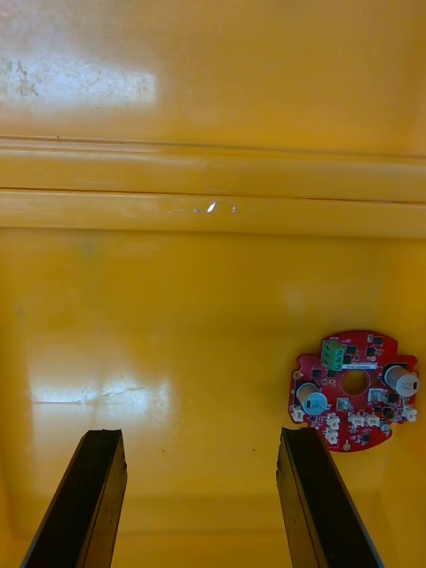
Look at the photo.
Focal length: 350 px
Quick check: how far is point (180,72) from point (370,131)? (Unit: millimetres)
111 millimeters.
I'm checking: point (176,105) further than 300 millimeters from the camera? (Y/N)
N.
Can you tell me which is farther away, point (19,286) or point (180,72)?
Point (19,286).
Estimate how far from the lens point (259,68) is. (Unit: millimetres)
184 millimeters.
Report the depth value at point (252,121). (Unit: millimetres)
192 millimeters.
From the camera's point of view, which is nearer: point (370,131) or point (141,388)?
Point (370,131).
